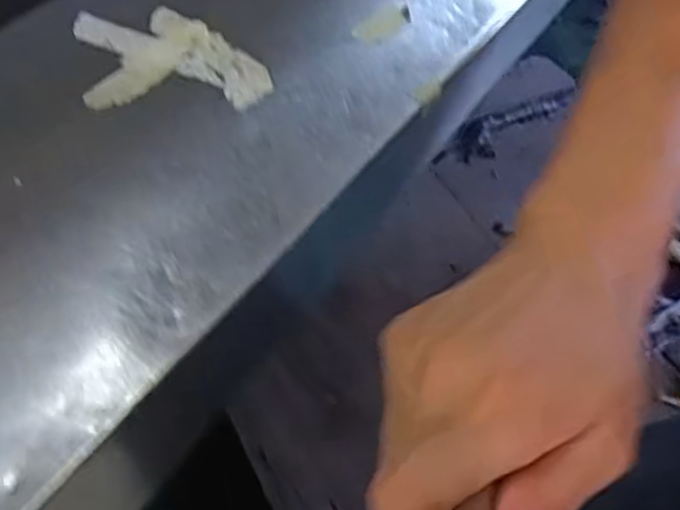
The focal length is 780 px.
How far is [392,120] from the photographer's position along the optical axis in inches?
14.95

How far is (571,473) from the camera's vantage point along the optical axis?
0.854 feet

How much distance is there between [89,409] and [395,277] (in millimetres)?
803

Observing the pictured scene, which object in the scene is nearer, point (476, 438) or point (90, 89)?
point (476, 438)

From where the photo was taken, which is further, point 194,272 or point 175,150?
point 175,150

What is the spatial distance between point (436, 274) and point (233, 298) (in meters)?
0.791

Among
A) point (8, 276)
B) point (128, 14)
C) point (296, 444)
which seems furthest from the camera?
point (296, 444)

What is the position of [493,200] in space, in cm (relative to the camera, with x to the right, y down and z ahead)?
(22.2, -7.9, 114.4)

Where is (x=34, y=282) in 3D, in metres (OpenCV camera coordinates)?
(-0.126, 0.011, 0.312)

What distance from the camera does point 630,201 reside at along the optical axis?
31.4 centimetres

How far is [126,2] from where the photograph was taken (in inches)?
18.68

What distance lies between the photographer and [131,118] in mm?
373

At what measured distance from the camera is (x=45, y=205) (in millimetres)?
339

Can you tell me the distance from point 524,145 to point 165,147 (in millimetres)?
904

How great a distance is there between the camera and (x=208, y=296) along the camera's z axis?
314mm

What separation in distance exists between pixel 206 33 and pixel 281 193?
118 mm

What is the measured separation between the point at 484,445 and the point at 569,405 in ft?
0.110

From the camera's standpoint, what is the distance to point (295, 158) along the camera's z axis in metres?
0.365

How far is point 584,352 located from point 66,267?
0.667 ft

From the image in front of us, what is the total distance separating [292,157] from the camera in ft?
1.202

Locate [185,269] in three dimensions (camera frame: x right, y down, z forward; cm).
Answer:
(-6.4, 0.6, 31.9)

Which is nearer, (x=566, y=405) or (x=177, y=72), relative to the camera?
(x=566, y=405)

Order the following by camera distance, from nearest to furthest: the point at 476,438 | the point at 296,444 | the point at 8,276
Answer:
the point at 476,438 < the point at 8,276 < the point at 296,444
